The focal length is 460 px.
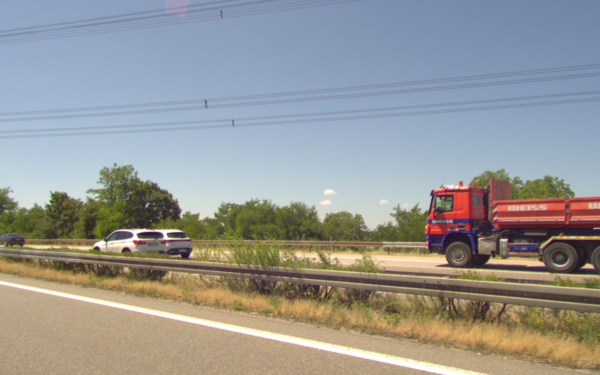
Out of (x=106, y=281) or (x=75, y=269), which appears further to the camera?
(x=75, y=269)

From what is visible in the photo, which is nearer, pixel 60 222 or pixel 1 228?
pixel 60 222

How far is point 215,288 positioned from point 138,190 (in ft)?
175

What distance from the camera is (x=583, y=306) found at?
6.06 meters

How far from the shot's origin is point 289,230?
36080 mm

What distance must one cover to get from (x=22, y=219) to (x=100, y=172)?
97.1 feet

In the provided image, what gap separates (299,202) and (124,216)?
1028 inches

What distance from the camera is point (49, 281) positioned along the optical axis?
13.5m

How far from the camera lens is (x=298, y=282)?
355 inches

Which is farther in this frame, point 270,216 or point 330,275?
point 270,216

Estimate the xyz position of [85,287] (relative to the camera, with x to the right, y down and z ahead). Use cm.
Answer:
(-579, 263, 1208)

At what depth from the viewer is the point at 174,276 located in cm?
1256

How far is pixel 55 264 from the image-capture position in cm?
1585

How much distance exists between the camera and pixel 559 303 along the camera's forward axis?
20.4 feet

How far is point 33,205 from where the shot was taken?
74.8 metres

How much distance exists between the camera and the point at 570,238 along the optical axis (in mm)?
16683

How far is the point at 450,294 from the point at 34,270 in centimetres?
1419

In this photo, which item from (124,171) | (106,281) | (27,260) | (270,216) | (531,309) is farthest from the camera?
(124,171)

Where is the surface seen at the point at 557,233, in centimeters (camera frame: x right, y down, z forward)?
(928, 162, 1724)

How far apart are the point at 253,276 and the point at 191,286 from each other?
8.88 feet

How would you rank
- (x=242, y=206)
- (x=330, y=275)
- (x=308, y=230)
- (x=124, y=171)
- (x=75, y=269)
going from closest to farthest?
(x=330, y=275), (x=75, y=269), (x=308, y=230), (x=242, y=206), (x=124, y=171)

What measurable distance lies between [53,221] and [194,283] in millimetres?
61726

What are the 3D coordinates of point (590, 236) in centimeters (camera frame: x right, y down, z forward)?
(1002, 169, 1656)
